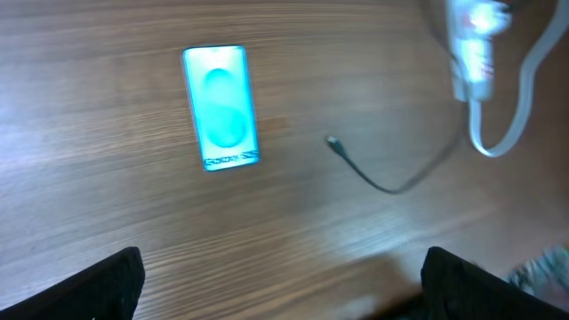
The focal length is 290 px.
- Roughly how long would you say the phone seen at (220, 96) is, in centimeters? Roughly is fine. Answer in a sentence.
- The true length of the phone seen at (220, 96), not its pixel size, is 14 cm.
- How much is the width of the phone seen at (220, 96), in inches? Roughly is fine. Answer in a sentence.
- A grasp on the phone seen at (220, 96) requires a jaw opening of about 3 in.
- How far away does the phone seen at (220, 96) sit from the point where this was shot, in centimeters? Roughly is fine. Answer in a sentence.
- In this image, the depth of the phone seen at (220, 96) is roughly 35 cm.
